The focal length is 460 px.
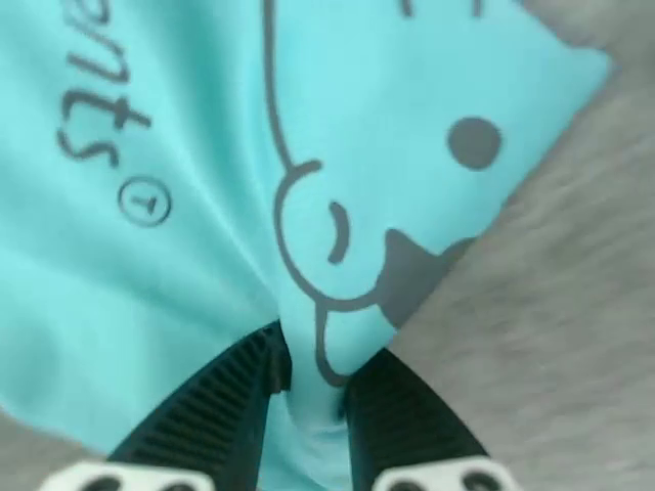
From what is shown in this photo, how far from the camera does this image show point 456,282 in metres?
0.15

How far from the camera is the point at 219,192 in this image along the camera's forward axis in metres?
0.12

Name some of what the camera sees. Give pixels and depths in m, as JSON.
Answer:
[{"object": "teal shirt", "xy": [205, 153], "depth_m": 0.120}]

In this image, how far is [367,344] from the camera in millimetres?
122

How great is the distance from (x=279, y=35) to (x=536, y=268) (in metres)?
0.10

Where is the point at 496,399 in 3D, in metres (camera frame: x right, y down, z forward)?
(0.058, 0.056, 0.170)

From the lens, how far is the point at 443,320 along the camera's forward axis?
15.3 centimetres

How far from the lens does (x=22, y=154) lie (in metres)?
0.12

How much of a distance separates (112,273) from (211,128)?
5.3 centimetres

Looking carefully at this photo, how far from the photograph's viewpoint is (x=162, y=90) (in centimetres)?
11.5

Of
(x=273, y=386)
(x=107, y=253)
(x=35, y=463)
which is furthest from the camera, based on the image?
(x=35, y=463)

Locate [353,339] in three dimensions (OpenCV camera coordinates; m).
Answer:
(0.004, 0.025, 0.121)

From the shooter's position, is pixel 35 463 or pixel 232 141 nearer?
pixel 232 141

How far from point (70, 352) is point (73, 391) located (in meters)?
0.01

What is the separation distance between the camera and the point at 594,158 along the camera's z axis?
13.2 centimetres

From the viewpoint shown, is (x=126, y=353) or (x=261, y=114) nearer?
(x=261, y=114)

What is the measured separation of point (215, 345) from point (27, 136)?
7.7 centimetres

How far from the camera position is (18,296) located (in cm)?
13.5
